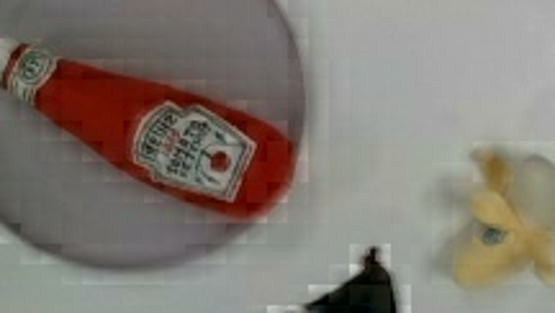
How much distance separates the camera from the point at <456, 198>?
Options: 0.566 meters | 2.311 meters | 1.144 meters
0.566 meters
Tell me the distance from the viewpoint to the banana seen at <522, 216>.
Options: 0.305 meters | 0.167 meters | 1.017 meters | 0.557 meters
0.557 meters
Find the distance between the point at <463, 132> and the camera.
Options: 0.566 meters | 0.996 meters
0.566 meters
